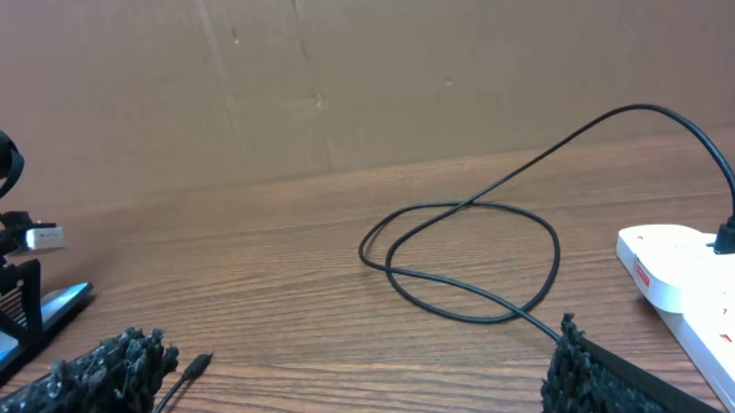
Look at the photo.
**Tell me whether the black plug at (731, 236) is left or right of the end effector. Use a full sentence.**
Relative to the end effector, the black plug at (731, 236) falls on the right.

**Tell me how far into the scene the black plug at (731, 236) sits, measured from the camera. A rough figure will do. Use a full sentence.**
The z-distance from the camera to the black plug at (731, 236) is 267 mm.

